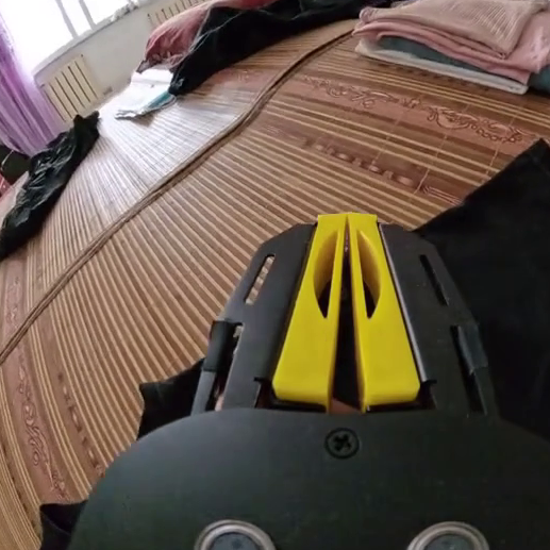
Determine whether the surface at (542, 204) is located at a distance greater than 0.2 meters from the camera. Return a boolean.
true
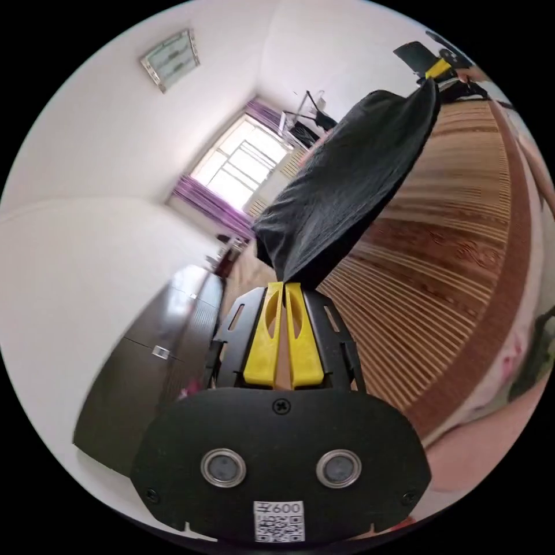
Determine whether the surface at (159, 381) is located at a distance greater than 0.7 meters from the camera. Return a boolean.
true
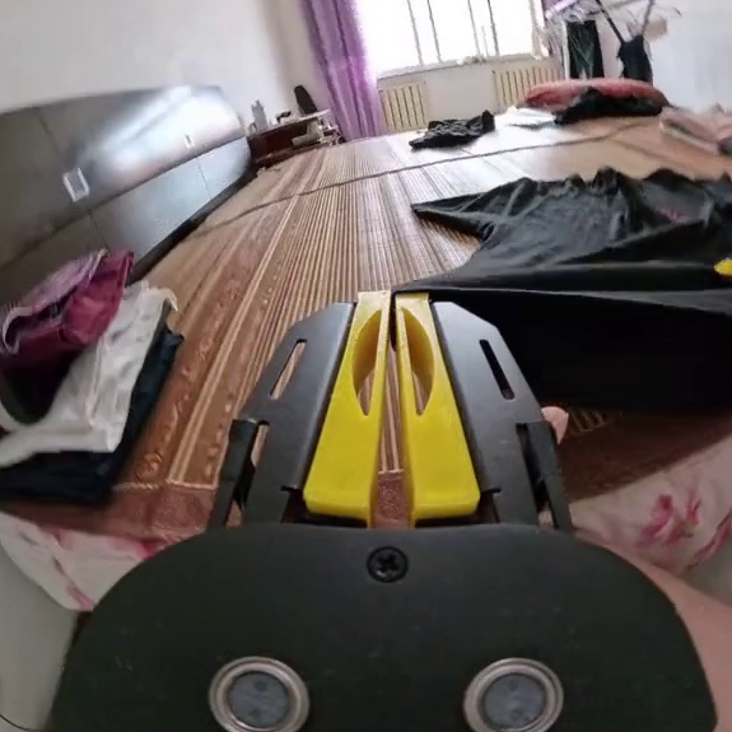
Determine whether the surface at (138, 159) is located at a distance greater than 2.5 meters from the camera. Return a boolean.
false
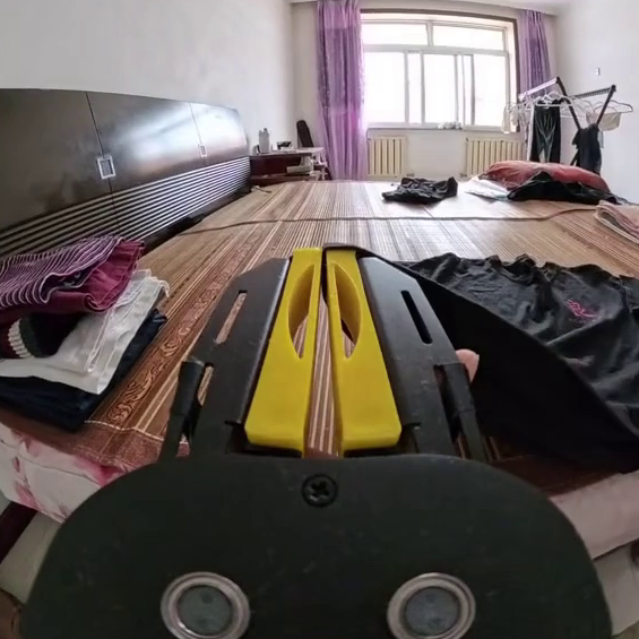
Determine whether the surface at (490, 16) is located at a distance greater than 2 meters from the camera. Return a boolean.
true
